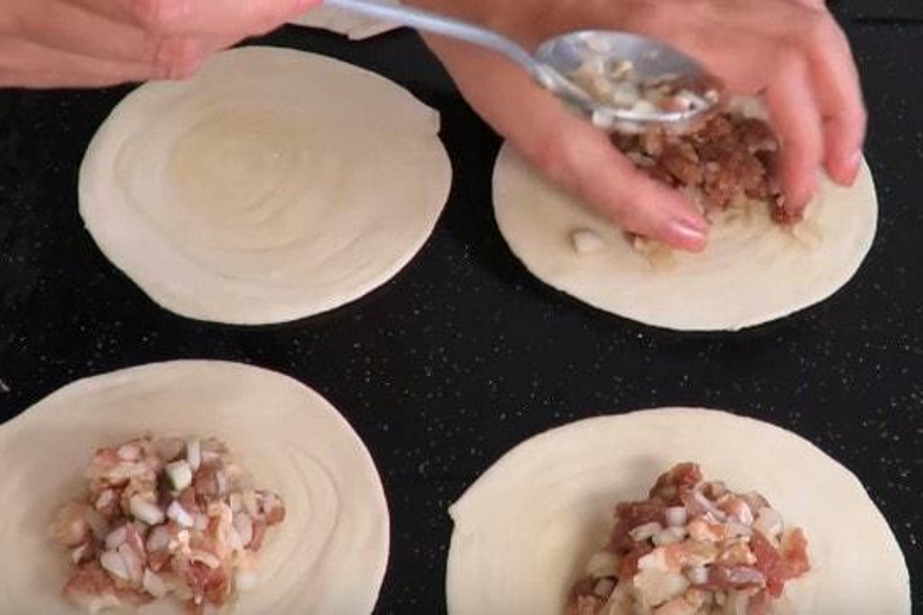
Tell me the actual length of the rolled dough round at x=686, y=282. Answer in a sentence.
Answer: Taking its longest dimension, the rolled dough round at x=686, y=282 measures about 12.0 cm.
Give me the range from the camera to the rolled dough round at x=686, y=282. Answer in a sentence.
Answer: Looking through the camera, the rolled dough round at x=686, y=282 is about 68.0 cm away.
